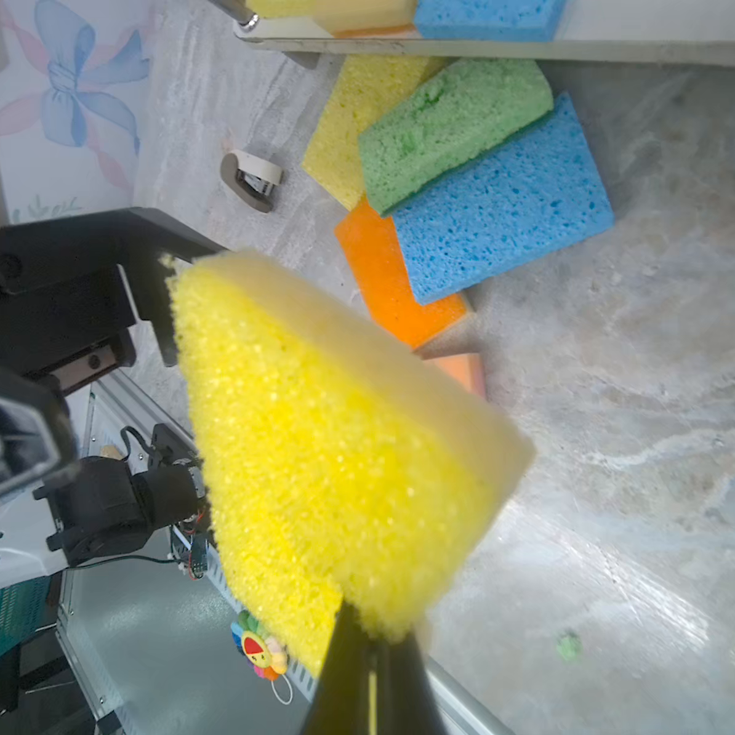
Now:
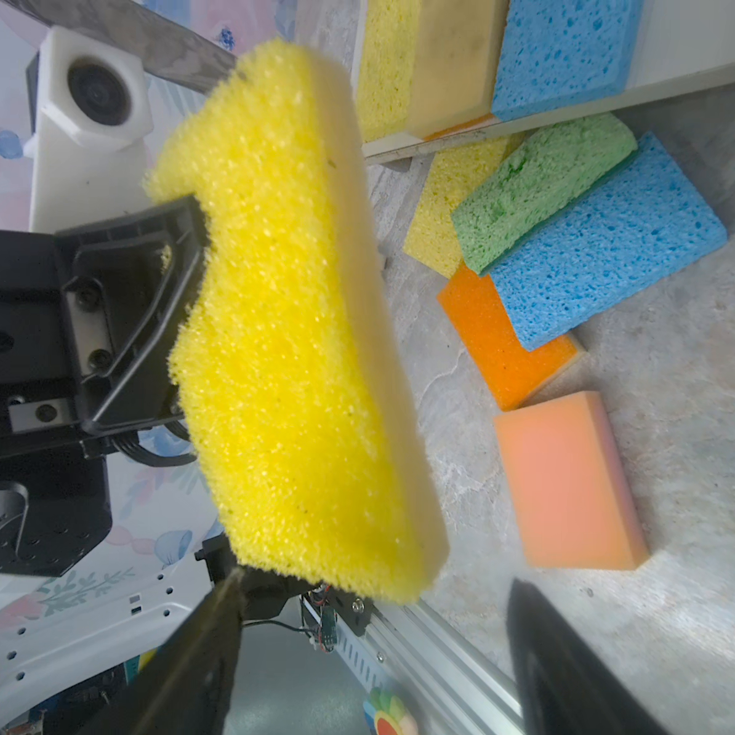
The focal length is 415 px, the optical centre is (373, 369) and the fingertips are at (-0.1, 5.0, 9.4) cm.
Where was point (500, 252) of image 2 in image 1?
[405, 194]
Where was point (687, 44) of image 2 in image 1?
[619, 4]
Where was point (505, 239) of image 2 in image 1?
[412, 181]
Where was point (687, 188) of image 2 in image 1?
[589, 164]
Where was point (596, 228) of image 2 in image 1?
[501, 187]
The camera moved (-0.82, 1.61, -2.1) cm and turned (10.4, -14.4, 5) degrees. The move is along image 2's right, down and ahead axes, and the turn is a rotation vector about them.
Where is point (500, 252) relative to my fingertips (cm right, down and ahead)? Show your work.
In image 1: (405, 194)
Lens distortion: small, but non-square pixels can throw off triangulation
Depth: about 28.8 cm
Right of the camera: about 8.8 cm
Down from the camera: about -7.7 cm
From the fingertips = (right, down, depth) - fingertips = (8.8, -7.7, 28.8) - (-0.1, 5.0, 9.4) = (8.9, -12.7, 19.4) cm
Would the fingertips close on that exact spot? no
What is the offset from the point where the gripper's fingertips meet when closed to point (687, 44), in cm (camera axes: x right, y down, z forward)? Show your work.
In image 1: (619, 4)
Lens distortion: small, but non-square pixels can throw off triangulation
Depth: about 19.4 cm
Right of the camera: about 14.8 cm
Down from the camera: about -14.3 cm
From the fingertips = (right, down, depth) - fingertips = (14.8, -14.3, 19.4) - (-0.1, 5.0, 9.4) = (14.9, -19.3, 10.0) cm
Would the fingertips close on that exact spot? no
